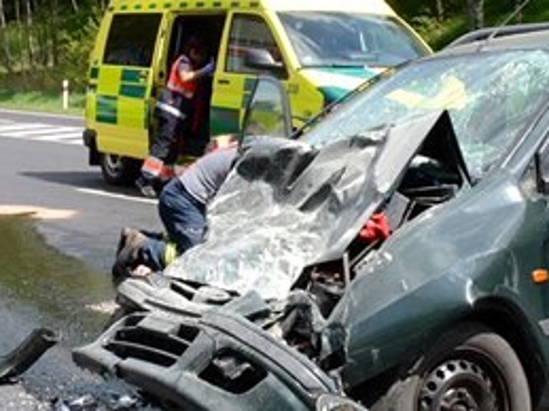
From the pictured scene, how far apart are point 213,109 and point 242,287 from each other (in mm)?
7721

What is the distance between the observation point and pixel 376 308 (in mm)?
4159

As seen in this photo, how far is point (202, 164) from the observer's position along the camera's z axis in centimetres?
618

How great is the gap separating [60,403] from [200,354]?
1.53m

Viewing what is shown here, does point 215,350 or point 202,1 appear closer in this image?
point 215,350

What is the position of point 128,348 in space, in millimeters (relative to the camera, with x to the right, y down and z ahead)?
(-524, 514, 4511)

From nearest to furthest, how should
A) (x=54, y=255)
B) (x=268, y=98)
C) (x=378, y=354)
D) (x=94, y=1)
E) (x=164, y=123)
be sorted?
(x=378, y=354) < (x=268, y=98) < (x=54, y=255) < (x=164, y=123) < (x=94, y=1)

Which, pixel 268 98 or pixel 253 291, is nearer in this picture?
pixel 253 291

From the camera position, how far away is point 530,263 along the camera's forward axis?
442 centimetres

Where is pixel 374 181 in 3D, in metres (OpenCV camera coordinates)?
(0.37, -0.09, 4.61)

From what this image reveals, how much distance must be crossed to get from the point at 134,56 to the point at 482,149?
9643mm

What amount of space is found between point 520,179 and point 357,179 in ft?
2.01

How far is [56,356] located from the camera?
6.40m

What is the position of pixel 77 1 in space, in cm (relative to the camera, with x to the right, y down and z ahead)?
(-932, -970, 5931)

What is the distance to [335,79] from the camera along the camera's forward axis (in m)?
11.1

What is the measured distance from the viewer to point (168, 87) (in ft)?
40.4

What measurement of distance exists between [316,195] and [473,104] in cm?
82

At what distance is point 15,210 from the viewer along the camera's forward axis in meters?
12.6

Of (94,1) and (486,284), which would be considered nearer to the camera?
(486,284)

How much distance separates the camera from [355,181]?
4.69 meters

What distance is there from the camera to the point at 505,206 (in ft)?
14.6

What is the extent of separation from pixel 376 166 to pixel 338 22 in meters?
7.49

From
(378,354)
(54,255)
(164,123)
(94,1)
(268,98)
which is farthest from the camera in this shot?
(94,1)
